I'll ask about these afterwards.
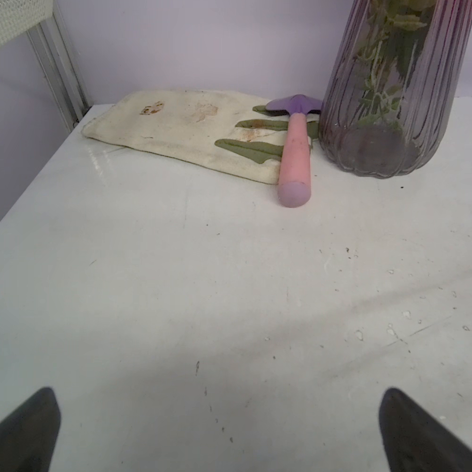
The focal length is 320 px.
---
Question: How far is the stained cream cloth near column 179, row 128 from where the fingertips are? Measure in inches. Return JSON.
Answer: {"answer_in": 11.9}

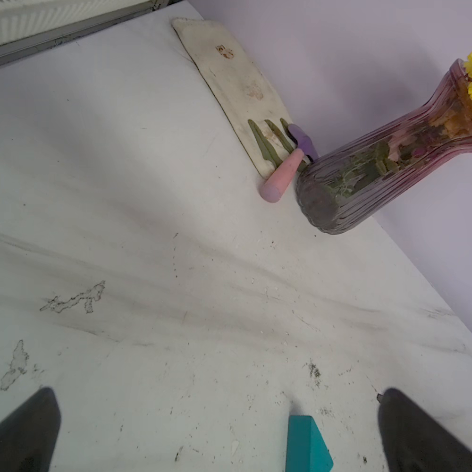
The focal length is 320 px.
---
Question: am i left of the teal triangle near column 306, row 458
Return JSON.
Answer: {"answer": true}

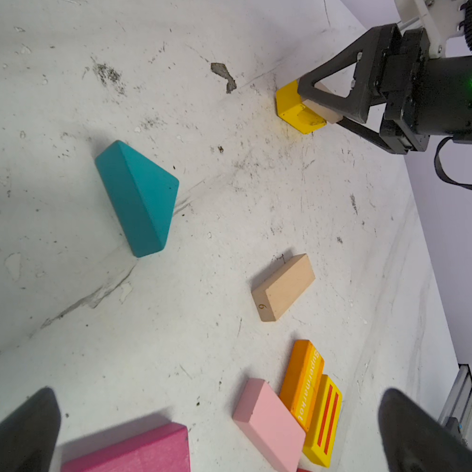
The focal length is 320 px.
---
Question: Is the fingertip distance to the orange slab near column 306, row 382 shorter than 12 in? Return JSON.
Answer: {"answer": true}

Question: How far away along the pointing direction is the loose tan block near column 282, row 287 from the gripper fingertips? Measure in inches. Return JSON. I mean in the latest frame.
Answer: {"answer_in": 5.9}

